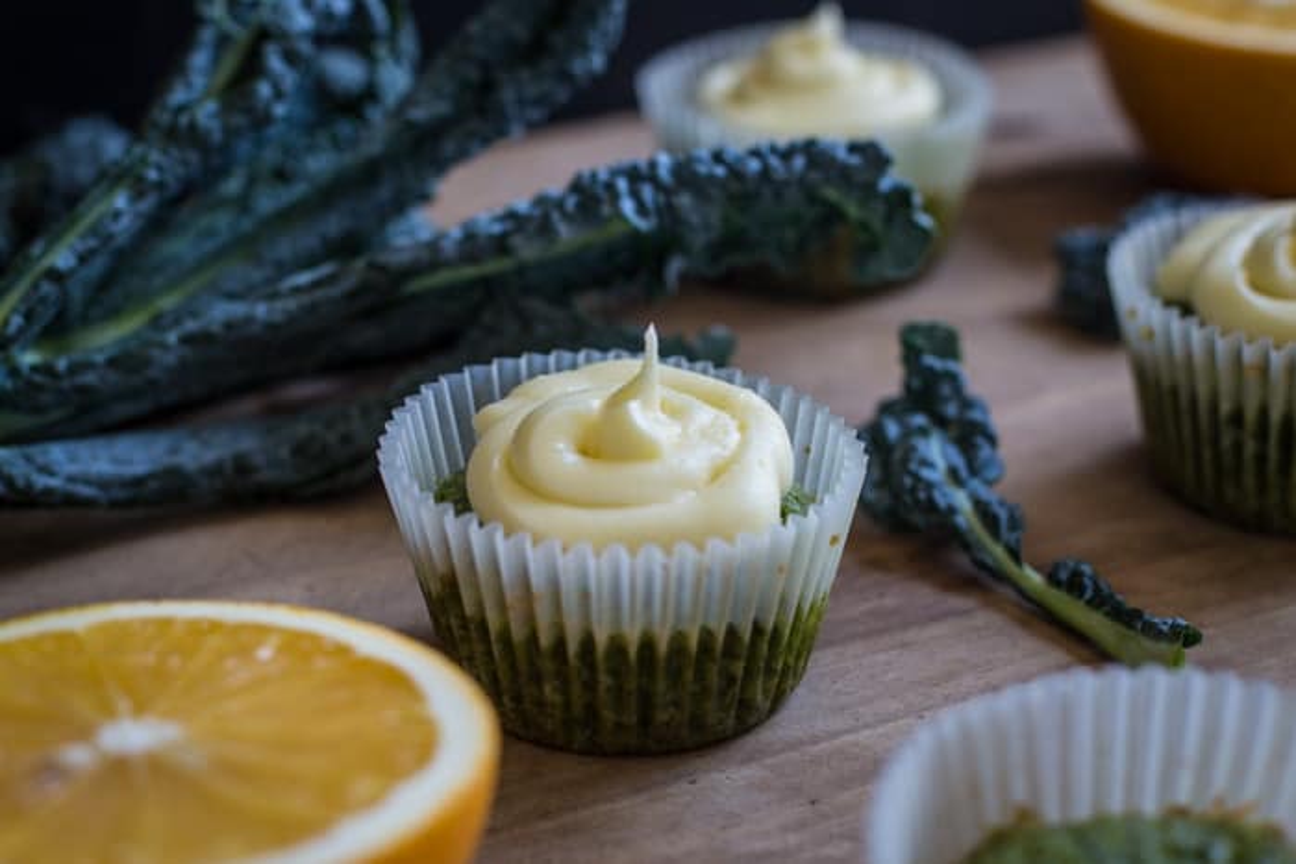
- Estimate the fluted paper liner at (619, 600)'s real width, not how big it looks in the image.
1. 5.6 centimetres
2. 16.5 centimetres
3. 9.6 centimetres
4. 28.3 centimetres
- 1. 5.6 centimetres
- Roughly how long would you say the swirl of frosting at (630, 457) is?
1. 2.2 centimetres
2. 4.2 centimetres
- 2. 4.2 centimetres
